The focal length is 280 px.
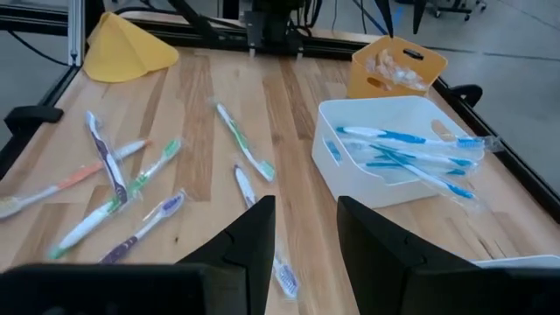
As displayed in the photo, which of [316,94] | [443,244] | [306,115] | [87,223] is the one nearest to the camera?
[87,223]

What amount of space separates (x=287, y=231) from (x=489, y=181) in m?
0.36

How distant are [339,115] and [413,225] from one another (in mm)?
177

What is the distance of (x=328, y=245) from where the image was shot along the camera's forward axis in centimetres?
32.8

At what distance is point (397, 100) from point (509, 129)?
2571 millimetres

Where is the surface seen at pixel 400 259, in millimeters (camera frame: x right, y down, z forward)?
(26, 22, 61)

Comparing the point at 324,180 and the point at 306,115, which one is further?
the point at 306,115

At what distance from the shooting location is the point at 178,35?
0.60 meters

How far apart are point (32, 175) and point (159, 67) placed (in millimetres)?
278

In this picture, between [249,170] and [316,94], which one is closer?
[249,170]

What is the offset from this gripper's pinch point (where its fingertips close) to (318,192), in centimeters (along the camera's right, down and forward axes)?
(4.0, 2.6, 27.3)

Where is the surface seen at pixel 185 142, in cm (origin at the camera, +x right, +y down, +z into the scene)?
(-13.5, -2.4, 40.7)

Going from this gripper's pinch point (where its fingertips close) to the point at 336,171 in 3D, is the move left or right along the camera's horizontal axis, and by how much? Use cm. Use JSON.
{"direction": "right", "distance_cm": 5.9}

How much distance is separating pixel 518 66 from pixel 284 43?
396.4 centimetres

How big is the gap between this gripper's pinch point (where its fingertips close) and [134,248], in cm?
25.1

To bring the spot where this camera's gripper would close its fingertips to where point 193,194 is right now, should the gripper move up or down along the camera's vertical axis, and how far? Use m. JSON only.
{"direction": "down", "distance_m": 0.025}

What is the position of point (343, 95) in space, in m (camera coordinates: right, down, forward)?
(0.127, -0.126, 0.569)

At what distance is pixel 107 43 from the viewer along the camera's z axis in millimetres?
477

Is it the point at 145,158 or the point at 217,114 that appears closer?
the point at 145,158

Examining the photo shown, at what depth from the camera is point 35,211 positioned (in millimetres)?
298

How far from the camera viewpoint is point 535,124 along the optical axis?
96.73 inches

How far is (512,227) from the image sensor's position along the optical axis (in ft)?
1.29

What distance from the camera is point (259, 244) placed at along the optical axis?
0.07 m

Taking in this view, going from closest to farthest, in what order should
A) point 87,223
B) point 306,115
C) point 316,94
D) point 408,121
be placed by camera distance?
point 87,223 < point 408,121 < point 306,115 < point 316,94

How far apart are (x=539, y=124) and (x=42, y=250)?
3.35m

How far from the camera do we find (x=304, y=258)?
312mm

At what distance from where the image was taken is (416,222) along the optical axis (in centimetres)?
37.1
